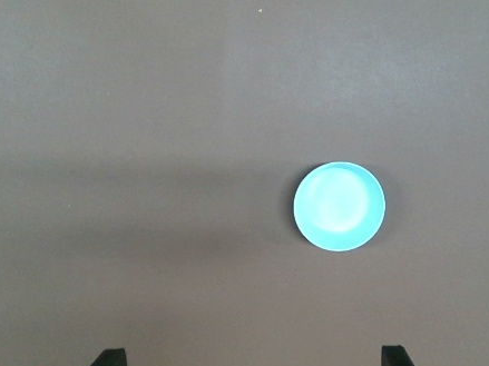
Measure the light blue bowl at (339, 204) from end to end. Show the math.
Real span ≈ 12.0 cm
Endpoints: (294, 206), (384, 206)
Span in the image = 384 - 294 = 90 px
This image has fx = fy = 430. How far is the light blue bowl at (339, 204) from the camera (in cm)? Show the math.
Depth = focal length × real span / span in the image = 430 × 12.0 / 90 = 57.3 cm
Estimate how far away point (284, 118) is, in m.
0.579
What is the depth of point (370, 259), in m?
0.615
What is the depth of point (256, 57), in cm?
56.5
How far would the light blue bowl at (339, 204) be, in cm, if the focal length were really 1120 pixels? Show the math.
Depth = focal length × real span / span in the image = 1120 × 12.0 / 90 = 149.3 cm
